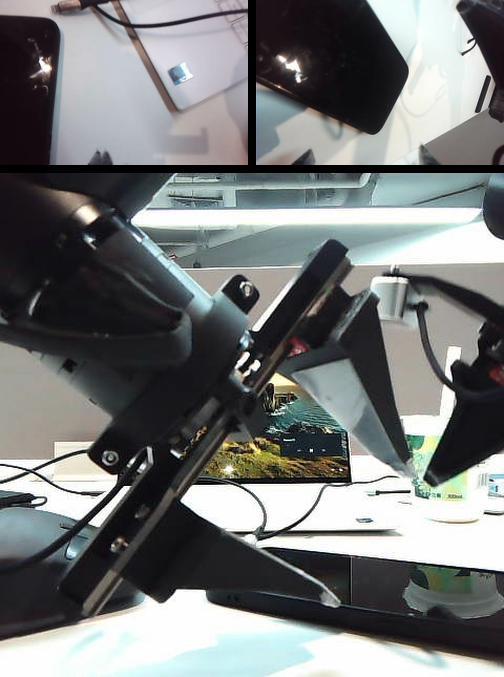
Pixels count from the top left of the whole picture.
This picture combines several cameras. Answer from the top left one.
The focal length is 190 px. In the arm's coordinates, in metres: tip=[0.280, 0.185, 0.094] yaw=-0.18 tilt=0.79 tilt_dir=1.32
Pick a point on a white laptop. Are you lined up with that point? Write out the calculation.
White laptop: at (184, 49)
Going straight down, the gripper lands at: (102, 142)
Error right in the picture ≈ 0.068 m
Error up in the picture ≈ 0.079 m
Picture right, in the arm's axes = (cos(yaw), sin(yaw)) = (cos(-0.18), sin(-0.18)) = (0.984, -0.179)
Picture up, in the arm's axes = (-sin(yaw), cos(yaw)) = (0.179, 0.984)
Move = error right × picture right + error up × picture up = 0.068 × (0.984, -0.179) + 0.079 × (0.179, 0.984) = (0.081, 0.066) m
New position = tip + move = (0.280, 0.185) + (0.081, 0.066) = (0.361, 0.251) m
Distance to move = √(0.081² + 0.066²) = 0.104 m
Lined up (within 0.02 m)? 0.104 ≥ 0.02, so no
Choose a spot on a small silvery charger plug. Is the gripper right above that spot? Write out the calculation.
Small silvery charger plug: at (66, 6)
Going straight down, the gripper lands at: (102, 142)
Error right in the picture ≈ -0.036 m
Error up in the picture ≈ 0.114 m
Picture right, in the arm's axes = (cos(yaw), sin(yaw)) = (cos(-0.18), sin(-0.18)) = (0.984, -0.179)
Picture up, in the arm's axes = (-sin(yaw), cos(yaw)) = (0.179, 0.984)
Move = error right × picture right + error up × picture up = -0.036 × (0.984, -0.179) + 0.114 × (0.179, 0.984) = (-0.015, 0.119) m
New position = tip + move = (0.280, 0.185) + (-0.015, 0.119) = (0.265, 0.304) m
Distance to move = √((-0.015)² + 0.119²) = 0.120 m
Lined up (within 0.02 m)? 0.120 ≥ 0.02, so no
